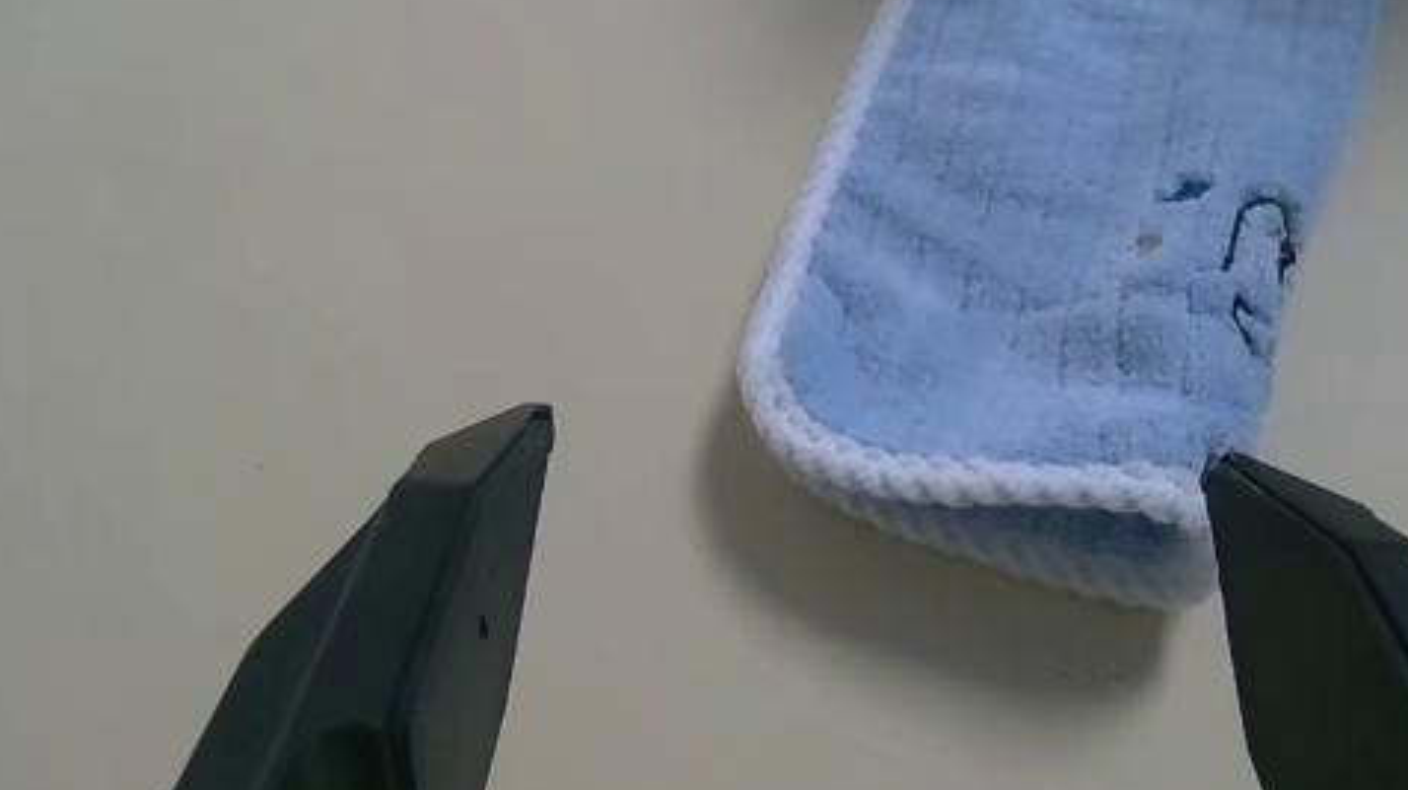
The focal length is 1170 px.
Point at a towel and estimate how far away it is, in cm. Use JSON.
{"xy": [1010, 341], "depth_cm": 23.8}
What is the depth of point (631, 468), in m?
0.246
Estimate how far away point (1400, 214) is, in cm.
26.0
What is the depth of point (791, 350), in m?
0.234
